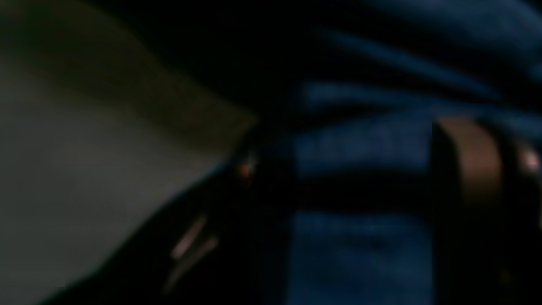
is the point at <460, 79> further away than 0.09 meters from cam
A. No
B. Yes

B

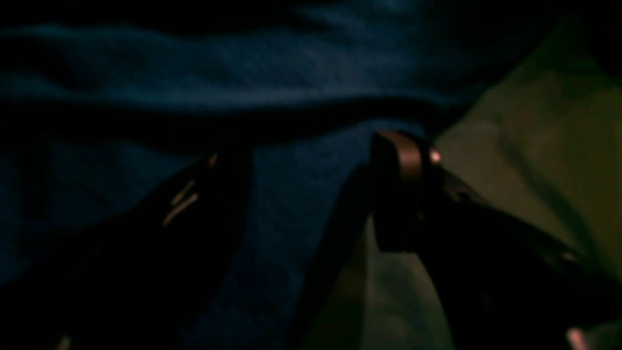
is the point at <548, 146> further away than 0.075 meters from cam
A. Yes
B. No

A

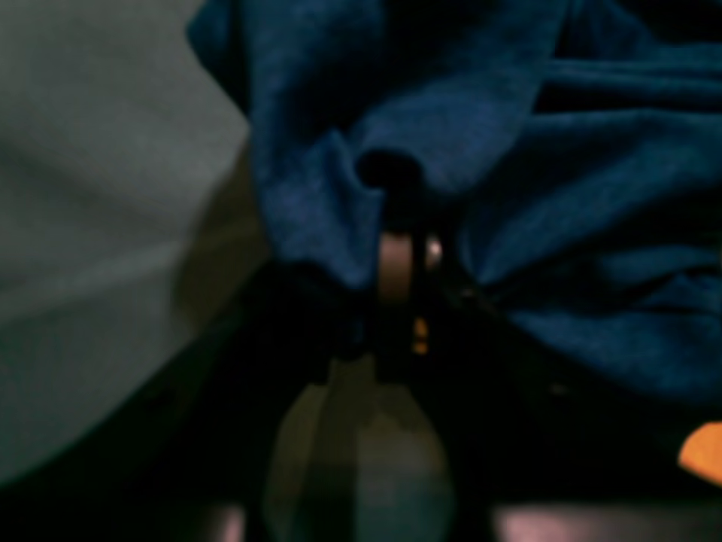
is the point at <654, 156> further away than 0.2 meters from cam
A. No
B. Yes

A

